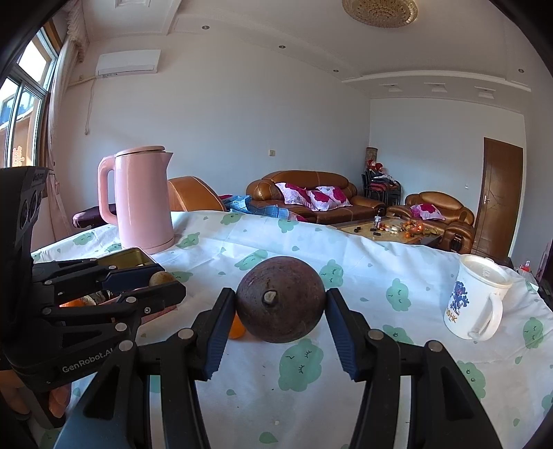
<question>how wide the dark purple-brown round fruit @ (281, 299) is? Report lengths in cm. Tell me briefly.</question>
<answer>4.9 centimetres or so.</answer>
